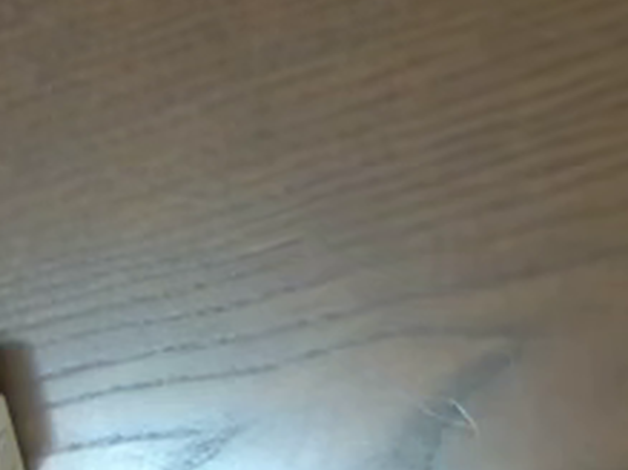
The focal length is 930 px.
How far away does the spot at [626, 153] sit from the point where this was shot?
approximately 10.0 inches
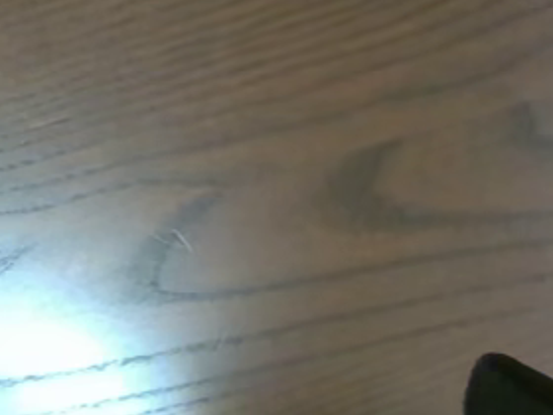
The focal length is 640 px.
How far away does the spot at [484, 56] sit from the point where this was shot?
approximately 11.1 inches
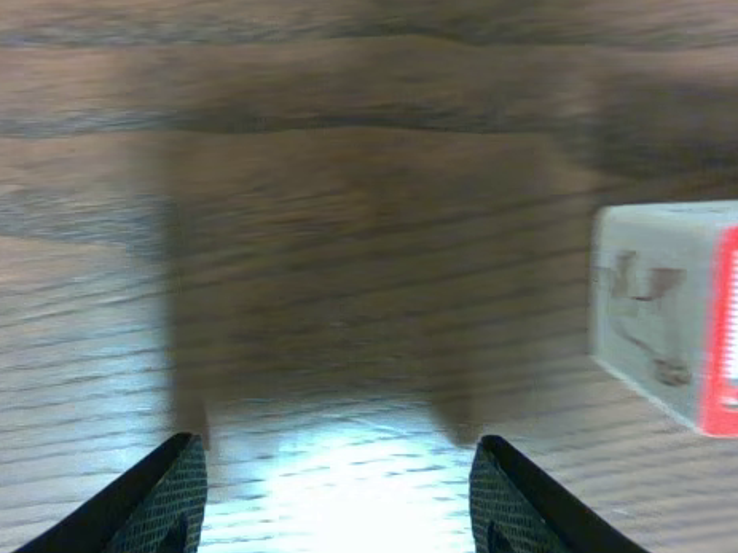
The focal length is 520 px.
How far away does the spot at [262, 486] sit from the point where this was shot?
approximately 4.0 inches
